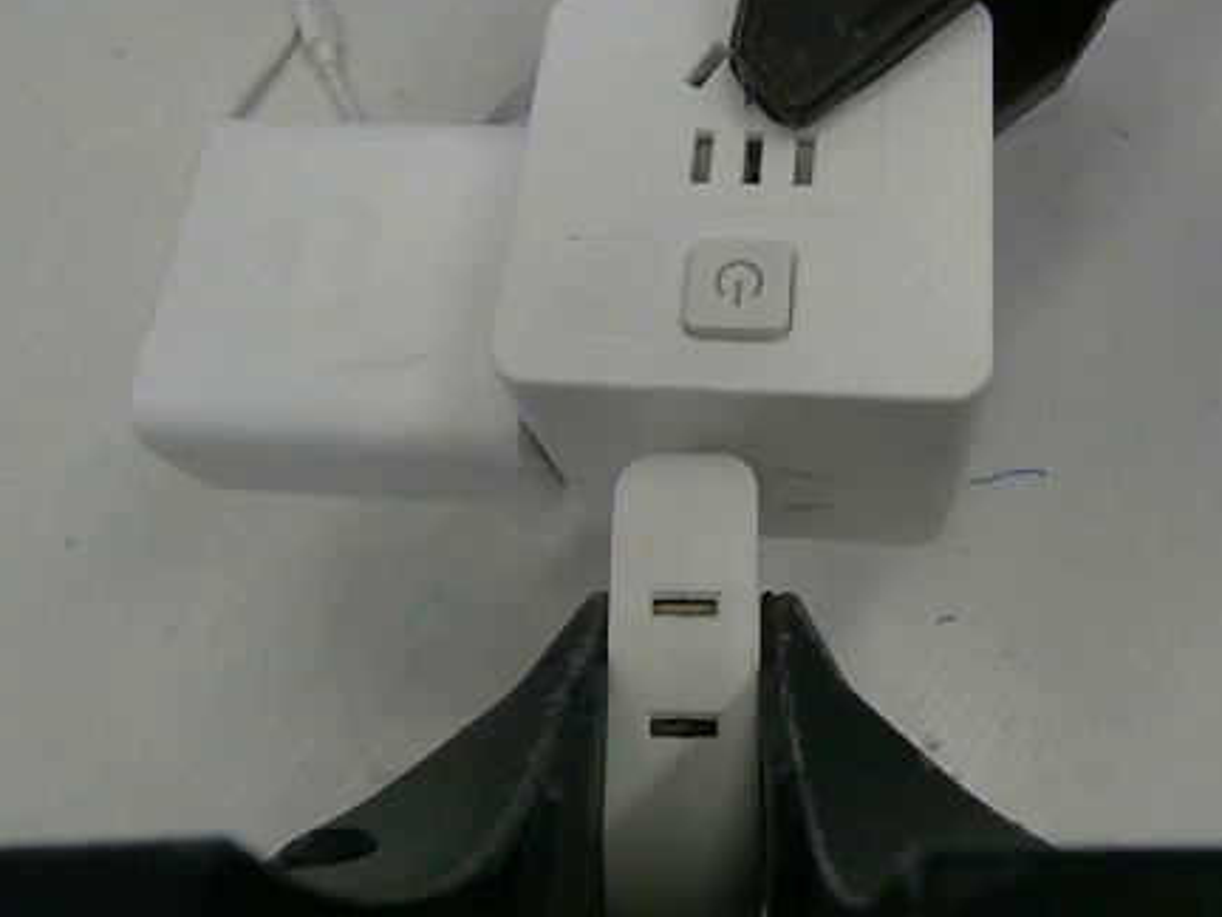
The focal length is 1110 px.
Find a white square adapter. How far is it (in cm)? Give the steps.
Pixel: (739, 287)
Opposite edges: (510, 246), (990, 279)
Size in pixels = sqrt((990 - 510)^2 + (279 - 246)^2) = 481 px
Actual size ≈ 5.6 cm
Distance from the camera = focal length * actual size / size in pixels = 1110 * 5.6 / 481 = 12.9 cm
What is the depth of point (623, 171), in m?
0.134
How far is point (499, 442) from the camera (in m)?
0.143
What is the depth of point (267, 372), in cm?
14.6
